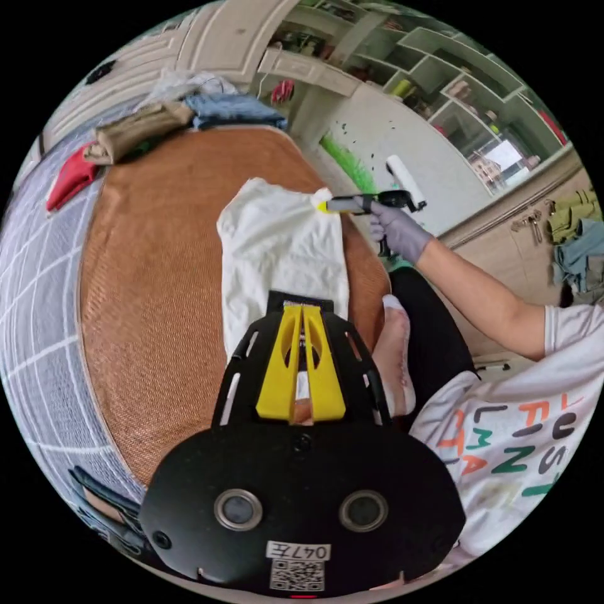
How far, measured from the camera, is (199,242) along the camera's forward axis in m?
0.406

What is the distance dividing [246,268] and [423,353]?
0.579 metres

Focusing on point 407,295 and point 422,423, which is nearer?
point 422,423

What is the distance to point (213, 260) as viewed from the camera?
0.410 m

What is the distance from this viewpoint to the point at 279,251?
464 millimetres

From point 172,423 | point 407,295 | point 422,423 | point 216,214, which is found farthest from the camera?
point 407,295

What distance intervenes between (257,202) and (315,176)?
15.17 inches

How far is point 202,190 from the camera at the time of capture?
0.452 meters

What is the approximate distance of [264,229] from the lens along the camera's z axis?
0.469m

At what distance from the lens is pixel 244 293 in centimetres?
39.6

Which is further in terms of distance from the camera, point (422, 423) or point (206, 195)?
point (206, 195)

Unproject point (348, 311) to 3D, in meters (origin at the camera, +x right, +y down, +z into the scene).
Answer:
(0.132, 0.009, 0.511)

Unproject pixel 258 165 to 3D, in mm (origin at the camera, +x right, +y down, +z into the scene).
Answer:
(-188, -587, 575)

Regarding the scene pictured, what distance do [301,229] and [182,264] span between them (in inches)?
14.14

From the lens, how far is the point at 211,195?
45.9cm

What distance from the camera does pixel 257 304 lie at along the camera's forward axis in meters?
0.397

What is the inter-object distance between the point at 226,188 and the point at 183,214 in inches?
7.05

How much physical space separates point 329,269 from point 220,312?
317mm

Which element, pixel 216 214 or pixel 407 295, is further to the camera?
pixel 407 295

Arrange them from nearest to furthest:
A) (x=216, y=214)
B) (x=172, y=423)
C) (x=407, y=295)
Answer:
(x=172, y=423)
(x=216, y=214)
(x=407, y=295)

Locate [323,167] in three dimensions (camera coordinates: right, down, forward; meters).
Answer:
(0.278, -1.986, 2.028)

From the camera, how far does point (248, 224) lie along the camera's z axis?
18.10 inches

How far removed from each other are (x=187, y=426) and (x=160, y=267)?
0.375 meters
